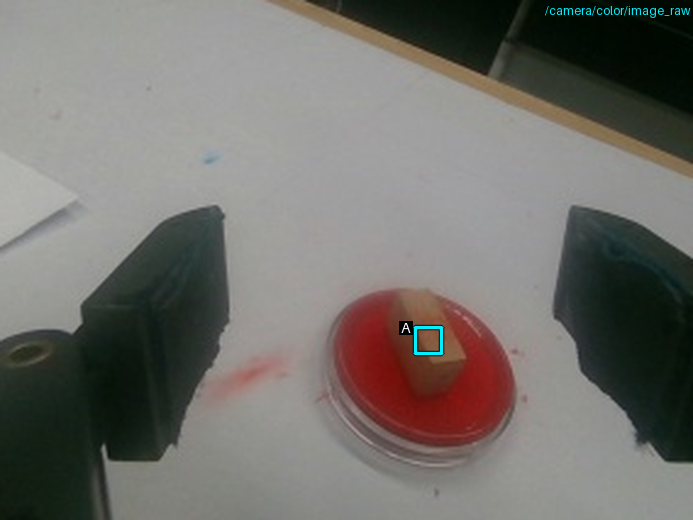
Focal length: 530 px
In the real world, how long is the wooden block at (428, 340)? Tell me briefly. Somewhere around 41 millimetres.
